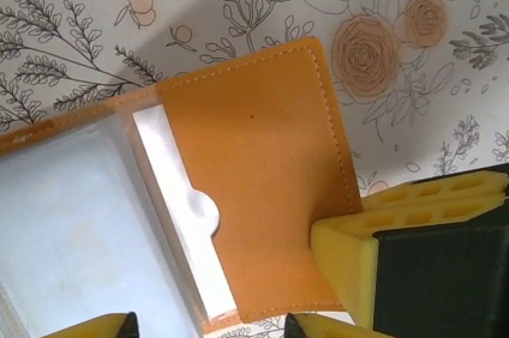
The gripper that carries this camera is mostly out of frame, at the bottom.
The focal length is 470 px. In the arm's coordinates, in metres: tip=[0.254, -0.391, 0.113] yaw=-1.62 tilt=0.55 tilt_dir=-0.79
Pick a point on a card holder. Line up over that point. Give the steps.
Card holder: pixel (253, 120)
Spot straight below the gripper: (121, 247)
Offset right in the image ≈ 0.042 m
Offset up in the image ≈ 0.046 m
Image right, in the arm's axes = (cos(yaw), sin(yaw)) = (cos(-1.62), sin(-1.62)) = (-0.049, -0.999)
Image up, in the arm's axes = (-sin(yaw), cos(yaw)) = (0.999, -0.049)
Move = offset right × image right + offset up × image up = 0.042 × (-0.049, -0.999) + 0.046 × (0.999, -0.049) = (0.044, -0.044) m
Target = tip + move = (0.254, -0.391) + (0.044, -0.044) = (0.298, -0.435) m
Distance to move = √(0.044² + (-0.044)²) = 0.062 m
Lined up already (within 0.02 m)? 0.062 ≥ 0.02, so no
